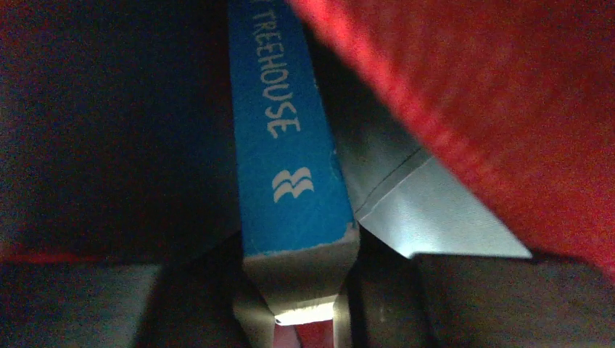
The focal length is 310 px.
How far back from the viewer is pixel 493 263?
0.035 metres

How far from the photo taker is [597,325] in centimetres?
3.0

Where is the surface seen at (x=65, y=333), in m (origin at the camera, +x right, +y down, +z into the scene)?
(-0.024, 0.016, 0.032)

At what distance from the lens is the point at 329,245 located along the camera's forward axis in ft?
0.234

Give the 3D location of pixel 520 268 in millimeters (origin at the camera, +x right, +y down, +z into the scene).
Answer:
(24, 11, 34)

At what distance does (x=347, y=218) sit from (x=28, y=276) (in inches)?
2.28

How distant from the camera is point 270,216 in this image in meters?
0.077

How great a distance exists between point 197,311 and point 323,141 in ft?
0.165

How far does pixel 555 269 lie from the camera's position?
33 millimetres

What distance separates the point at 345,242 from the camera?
72 millimetres

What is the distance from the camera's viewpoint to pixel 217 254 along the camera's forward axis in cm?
8.4

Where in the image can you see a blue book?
(286, 145)

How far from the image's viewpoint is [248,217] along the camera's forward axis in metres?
0.078

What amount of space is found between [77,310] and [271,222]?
0.046 meters
